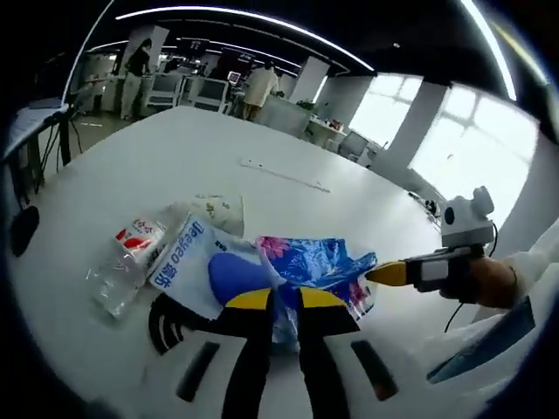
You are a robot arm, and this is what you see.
Q1. What distance separates the point at (230, 121) from the camera?
Options: 1.433 m | 0.818 m | 2.511 m | 0.466 m
A1. 0.818 m

Q2. Along the viewing direction, how far away is the point at (396, 125)?
Options: 1.921 m | 2.711 m | 5.402 m | 3.827 m
A2. 2.711 m

Q3. The point at (253, 157) — depth?
Options: 0.553 m | 1.174 m | 0.261 m | 2.489 m
A3. 0.553 m

Q4. Estimate how far from the lens the point at (336, 140) is.
Options: 1.276 m | 2.072 m | 3.363 m | 5.460 m
A4. 3.363 m

Q5. is the point at (330, 77) further away than 10 m from cam
Options: Yes | No
A5. No

Q6. The point at (417, 206) — depth?
Options: 2.363 m | 1.095 m | 0.508 m
A6. 1.095 m

